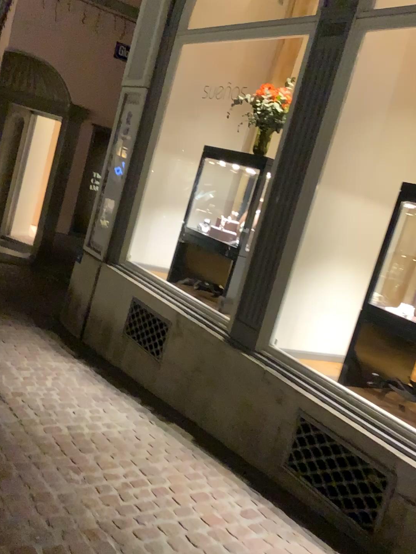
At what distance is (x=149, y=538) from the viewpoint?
8.36 feet

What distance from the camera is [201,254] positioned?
4732 mm

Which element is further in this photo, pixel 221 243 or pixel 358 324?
pixel 221 243

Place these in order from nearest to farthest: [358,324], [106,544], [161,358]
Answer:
[106,544], [358,324], [161,358]

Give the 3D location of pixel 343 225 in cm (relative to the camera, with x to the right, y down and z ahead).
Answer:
(85, -32, 383)

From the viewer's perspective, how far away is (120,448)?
3.41m

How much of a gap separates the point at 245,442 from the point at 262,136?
2412mm

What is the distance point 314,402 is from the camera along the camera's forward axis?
127 inches

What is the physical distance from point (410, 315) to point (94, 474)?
182cm

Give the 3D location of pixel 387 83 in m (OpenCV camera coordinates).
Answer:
(1.09, -1.18, 3.72)

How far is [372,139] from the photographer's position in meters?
3.75

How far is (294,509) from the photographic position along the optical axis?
3.08 meters

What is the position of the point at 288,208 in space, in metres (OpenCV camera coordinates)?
(0.49, -0.42, 3.73)

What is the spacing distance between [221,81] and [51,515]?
360 centimetres

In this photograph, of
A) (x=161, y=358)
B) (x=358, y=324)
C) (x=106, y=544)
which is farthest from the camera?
(x=161, y=358)

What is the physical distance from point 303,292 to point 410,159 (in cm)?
112

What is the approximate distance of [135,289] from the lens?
496 cm

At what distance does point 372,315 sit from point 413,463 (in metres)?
0.97

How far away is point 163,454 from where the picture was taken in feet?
11.3

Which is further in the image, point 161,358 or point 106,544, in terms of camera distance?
point 161,358

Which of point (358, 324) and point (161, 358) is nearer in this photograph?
point (358, 324)

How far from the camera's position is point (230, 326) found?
4045 millimetres

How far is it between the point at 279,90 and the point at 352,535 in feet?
10.6
